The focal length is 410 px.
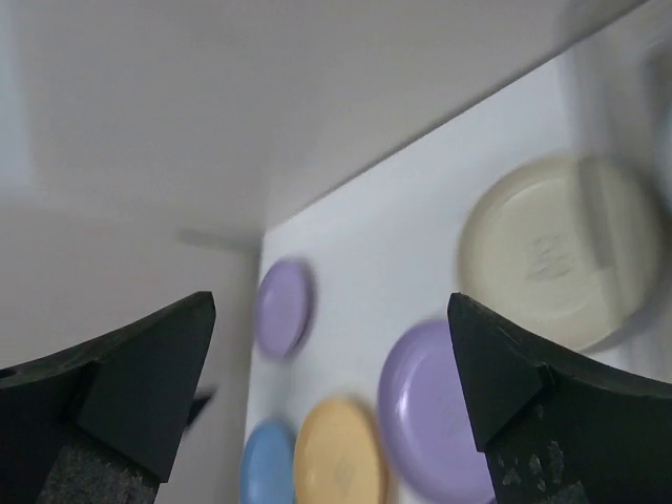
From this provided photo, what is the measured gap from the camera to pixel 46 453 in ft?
0.22

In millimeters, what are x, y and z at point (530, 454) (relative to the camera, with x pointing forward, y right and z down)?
(83, 38, 42)

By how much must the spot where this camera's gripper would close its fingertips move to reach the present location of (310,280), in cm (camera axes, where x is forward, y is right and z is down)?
(63.1, -6.0, 4.1)

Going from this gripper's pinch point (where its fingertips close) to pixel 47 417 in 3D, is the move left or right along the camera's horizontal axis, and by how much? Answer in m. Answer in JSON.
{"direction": "left", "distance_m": 0.043}

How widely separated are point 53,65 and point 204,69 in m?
0.18

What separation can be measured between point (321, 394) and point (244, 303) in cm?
39.6

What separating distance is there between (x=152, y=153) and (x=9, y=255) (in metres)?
0.36

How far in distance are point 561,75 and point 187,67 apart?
42.6cm

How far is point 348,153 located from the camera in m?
0.66

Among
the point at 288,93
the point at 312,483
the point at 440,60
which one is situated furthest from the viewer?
the point at 312,483

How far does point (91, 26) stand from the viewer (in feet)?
1.41

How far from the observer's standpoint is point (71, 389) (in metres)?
0.07

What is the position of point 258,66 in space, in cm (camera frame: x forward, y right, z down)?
(48.3, -10.2, -21.5)

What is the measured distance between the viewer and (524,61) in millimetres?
475

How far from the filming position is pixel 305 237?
83.4 centimetres

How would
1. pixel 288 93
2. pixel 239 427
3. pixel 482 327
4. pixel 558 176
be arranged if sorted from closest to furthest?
1. pixel 482 327
2. pixel 558 176
3. pixel 288 93
4. pixel 239 427

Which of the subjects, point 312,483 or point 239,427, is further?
point 239,427

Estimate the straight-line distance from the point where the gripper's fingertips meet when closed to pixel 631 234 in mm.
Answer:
325

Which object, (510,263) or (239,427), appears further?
(239,427)

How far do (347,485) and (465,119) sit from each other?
1.728 ft

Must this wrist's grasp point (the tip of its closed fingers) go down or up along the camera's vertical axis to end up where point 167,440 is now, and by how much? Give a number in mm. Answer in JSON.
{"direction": "down", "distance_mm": 33}

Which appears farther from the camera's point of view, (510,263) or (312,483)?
(312,483)

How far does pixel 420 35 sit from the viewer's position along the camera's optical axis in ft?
1.45

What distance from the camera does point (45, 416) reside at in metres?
0.07

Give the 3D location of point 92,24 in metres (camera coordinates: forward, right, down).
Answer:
(0.428, -0.265, -0.236)

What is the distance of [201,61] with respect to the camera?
1.558ft

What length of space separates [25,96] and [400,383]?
0.61 meters
